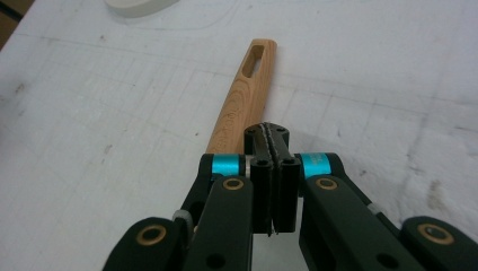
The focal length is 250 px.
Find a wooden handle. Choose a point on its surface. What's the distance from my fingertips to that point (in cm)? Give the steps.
Where the fingertips would meet: at (258, 149), depth ~ 11.2 cm
Wooden handle: at (245, 103), depth ~ 13.2 cm
Forward = object depth - fingertip depth = 13.2 - 11.2 = 2.0 cm
Right of the fingertips ~ -0.5 cm
Down from the fingertips ~ -2.4 cm
Total distance = sqrt(forward**2 + right**2 + down**2) = sqrt(2.0**2 + (-0.5)**2 + (-2.4)**2) = 3.2 cm
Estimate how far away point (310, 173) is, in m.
0.077
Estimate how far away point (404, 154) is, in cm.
9.7
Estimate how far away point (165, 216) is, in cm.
14.0
